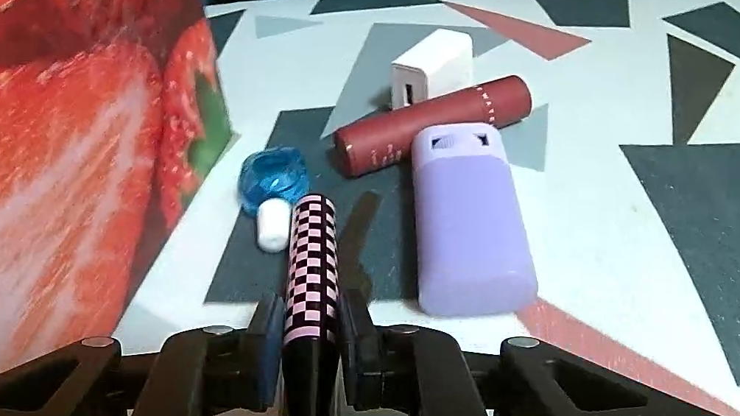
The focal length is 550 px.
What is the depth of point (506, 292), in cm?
17.4
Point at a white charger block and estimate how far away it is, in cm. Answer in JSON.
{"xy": [439, 67], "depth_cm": 26.8}
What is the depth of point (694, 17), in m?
0.369
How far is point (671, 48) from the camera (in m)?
0.325
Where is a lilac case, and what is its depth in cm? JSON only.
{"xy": [473, 240], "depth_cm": 18.4}
